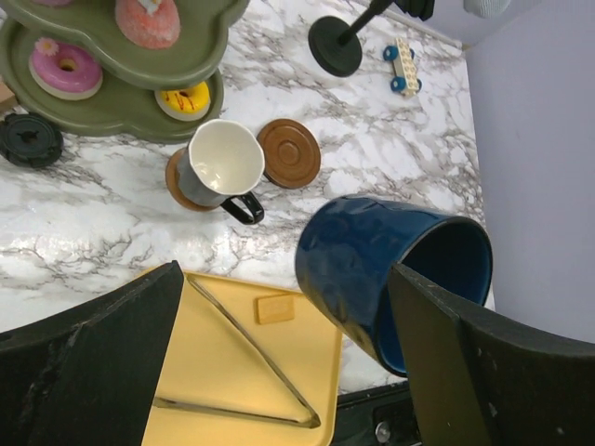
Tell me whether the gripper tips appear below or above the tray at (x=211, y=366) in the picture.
Above

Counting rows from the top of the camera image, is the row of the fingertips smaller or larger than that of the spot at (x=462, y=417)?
Smaller

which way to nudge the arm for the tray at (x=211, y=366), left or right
Left

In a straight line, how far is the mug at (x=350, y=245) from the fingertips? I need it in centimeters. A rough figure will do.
Approx. 5 cm

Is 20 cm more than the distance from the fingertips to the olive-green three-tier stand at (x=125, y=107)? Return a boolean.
False

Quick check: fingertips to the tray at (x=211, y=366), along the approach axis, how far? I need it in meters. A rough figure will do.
Approx. 0.08 m

